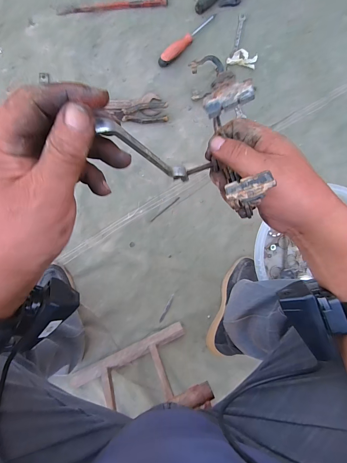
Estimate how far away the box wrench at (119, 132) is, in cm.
22.5
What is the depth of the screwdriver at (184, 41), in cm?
70.5
